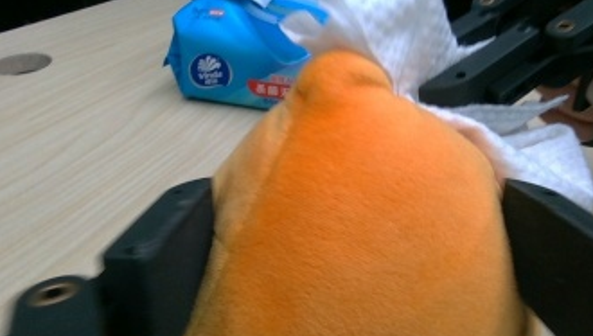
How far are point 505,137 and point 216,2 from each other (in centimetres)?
26.9

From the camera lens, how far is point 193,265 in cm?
7.5

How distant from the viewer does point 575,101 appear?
14.0 cm

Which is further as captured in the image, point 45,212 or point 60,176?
point 60,176

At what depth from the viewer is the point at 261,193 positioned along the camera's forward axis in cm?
7.6

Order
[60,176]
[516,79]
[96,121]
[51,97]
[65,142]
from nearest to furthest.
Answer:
[516,79] → [60,176] → [65,142] → [96,121] → [51,97]

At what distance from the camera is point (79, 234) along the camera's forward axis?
0.743 ft

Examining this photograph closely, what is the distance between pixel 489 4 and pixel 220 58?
22.1 cm

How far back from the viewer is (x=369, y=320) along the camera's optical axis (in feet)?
0.208

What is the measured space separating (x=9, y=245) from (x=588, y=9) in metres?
0.281

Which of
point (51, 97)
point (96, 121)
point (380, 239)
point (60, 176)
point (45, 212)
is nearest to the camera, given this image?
point (380, 239)

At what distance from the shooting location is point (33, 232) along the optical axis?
227 millimetres

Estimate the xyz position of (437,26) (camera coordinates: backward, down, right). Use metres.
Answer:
(-0.105, -0.039, 0.039)

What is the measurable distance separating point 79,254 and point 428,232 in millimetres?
205

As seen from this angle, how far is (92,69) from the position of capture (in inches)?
15.06

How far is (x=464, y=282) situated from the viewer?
0.070 metres

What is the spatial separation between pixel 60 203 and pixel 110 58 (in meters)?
0.209

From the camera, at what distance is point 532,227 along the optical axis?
0.252 feet

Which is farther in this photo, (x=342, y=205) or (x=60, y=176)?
(x=60, y=176)

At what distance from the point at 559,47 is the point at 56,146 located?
0.307 meters

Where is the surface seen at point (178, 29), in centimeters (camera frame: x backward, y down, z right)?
(-30.8, -10.6, -9.0)

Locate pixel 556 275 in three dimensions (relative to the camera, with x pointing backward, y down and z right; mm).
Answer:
(-70, 20, 49)

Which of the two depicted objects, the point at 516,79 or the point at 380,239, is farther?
the point at 516,79
